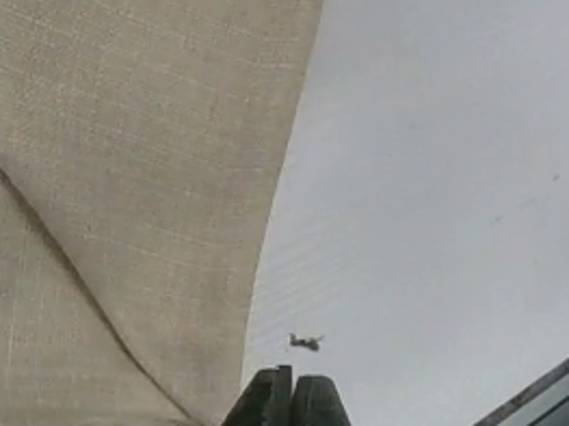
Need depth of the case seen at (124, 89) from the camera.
0.205m

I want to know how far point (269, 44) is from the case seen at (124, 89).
0.041m

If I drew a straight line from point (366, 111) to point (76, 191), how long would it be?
0.094m

